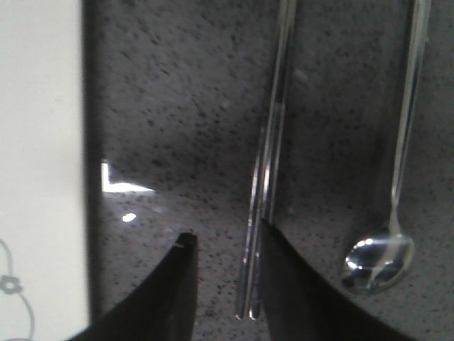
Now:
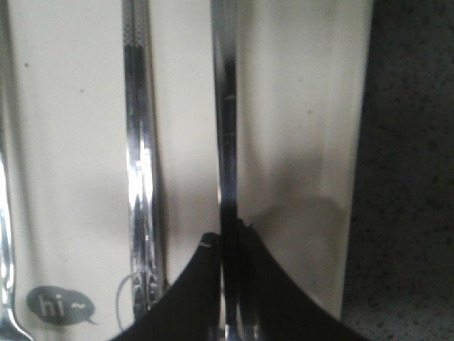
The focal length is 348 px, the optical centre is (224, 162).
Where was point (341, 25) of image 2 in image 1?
[68, 33]
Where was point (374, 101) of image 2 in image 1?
[104, 90]
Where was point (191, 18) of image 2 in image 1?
out of view
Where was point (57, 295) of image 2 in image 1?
out of view
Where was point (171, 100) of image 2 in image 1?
out of view
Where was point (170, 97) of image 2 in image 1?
out of view
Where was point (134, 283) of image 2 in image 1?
out of view
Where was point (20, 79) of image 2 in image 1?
out of view
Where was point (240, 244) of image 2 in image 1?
on the gripper
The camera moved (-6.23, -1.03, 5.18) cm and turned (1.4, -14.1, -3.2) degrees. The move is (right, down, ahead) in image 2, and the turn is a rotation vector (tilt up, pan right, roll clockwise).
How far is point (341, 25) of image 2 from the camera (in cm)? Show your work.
In image 1: (68, 33)
Lens distortion: small
With the camera's turn undone = (68, 33) rotated by (-1.4, 14.1, 3.2) degrees = (170, 46)
Disparity in x = 170 - 341 = -171 px
Pixels from centre = 170 - 224 = -54 px
Depth = (focal length * move right - pixels from centre * move ahead) / disparity = (348 * (-6.23) - (-54) * 5.18) / (-171) = (-2168.04 - (-279.72)) / (-171) = -1888.32 / (-171) = 11.0 cm
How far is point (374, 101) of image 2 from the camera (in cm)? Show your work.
In image 1: (104, 90)
Lens distortion: small
With the camera's turn undone = (104, 90) rotated by (-1.4, 14.1, 3.2) degrees = (198, 98)
Disparity in x = 198 - 374 = -176 px
Pixels from centre = 198 - 224 = -26 px
Depth = (focal length * move right - pixels from centre * move ahead) / disparity = (348 * (-6.23) - (-26) * 5.18) / (-176) = (-2168.04 - (-134.68)) / (-176) = -2033.36 / (-176) = 11.6 cm
